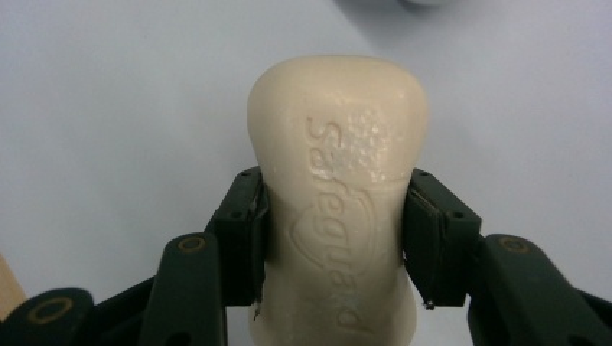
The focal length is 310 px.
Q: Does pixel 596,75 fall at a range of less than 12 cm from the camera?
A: No
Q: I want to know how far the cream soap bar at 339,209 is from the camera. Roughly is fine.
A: About 7 cm
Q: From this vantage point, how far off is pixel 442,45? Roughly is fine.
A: About 19 cm
